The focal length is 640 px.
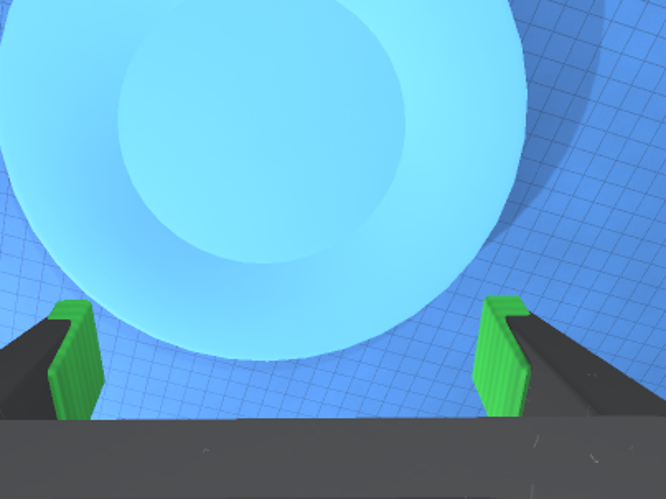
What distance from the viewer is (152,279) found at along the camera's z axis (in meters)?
0.299

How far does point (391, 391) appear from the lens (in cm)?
35.1

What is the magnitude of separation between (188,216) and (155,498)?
252mm

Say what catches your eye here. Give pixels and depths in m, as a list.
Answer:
- plate (261, 102): 0.275 m

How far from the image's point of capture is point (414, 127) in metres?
0.284

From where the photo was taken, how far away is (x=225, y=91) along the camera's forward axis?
272 mm

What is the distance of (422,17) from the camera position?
0.260 meters

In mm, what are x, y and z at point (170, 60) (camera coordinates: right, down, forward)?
(-68, -80, 265)

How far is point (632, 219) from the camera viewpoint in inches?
12.49

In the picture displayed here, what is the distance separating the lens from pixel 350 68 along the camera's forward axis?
27.2 centimetres

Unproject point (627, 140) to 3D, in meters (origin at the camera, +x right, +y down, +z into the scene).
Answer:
(0.130, -0.048, 0.300)

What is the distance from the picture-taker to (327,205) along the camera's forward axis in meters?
0.298
